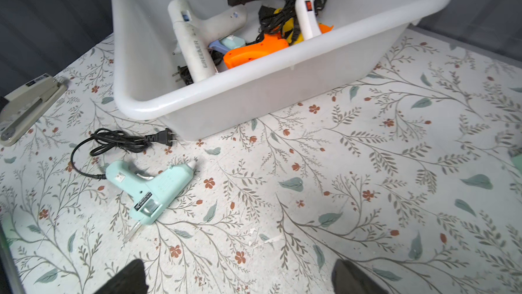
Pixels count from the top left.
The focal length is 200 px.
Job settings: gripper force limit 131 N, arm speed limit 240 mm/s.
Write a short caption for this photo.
Mint green glue gun beside a white bin of tools
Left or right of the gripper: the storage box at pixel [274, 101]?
right
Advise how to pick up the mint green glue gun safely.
Grip it by the handle, keep clear of the nozzle in case it is hot, and avoid tugging the cord.
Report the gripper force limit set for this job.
The gripper force limit is 131 N.
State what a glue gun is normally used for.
It melts sticks of glue and dispenses the hot glue to bond materials together.
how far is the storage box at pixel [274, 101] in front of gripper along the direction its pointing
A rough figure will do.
232 millimeters
